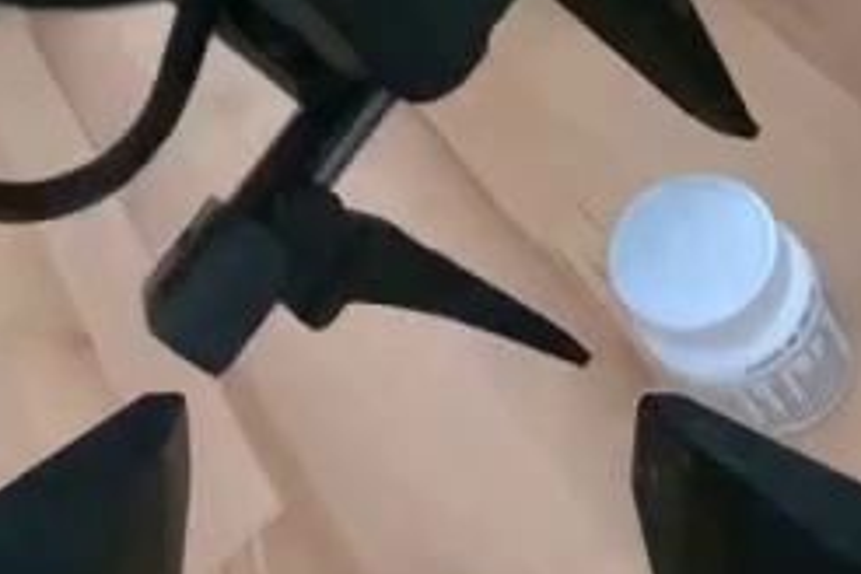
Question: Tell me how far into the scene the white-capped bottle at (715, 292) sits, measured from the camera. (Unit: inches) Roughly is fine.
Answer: 11 inches.

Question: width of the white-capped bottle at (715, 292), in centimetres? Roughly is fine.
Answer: 5 centimetres.

